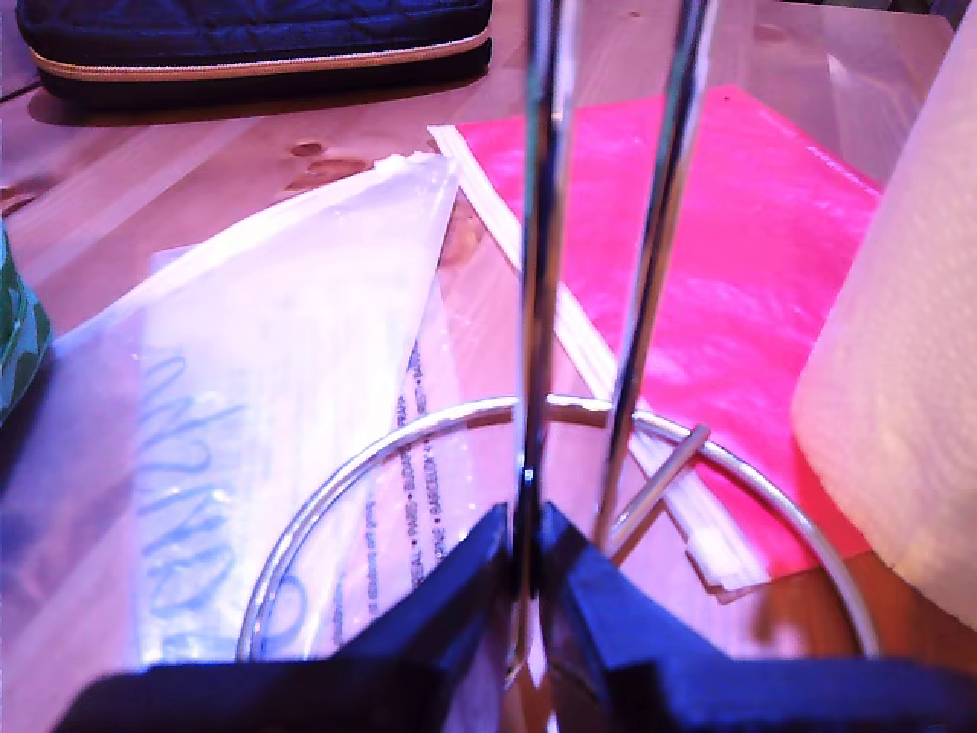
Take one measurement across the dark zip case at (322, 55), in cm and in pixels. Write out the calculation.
Actual span ≈ 23.0 cm
Edge pixels: (31, 55), (490, 55)
Span in the image = 490 − 31 = 459 px
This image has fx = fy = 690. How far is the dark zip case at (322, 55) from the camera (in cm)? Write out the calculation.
Depth = focal length × actual span / span in the image = 690 × 23.0 / 459 = 34.6 cm
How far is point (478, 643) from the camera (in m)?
0.093
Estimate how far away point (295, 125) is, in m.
0.346
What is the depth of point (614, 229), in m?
0.274
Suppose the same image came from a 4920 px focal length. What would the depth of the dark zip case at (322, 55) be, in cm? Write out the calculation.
Depth = focal length × actual span / span in the image = 4920 × 23.0 / 459 = 246.5 cm
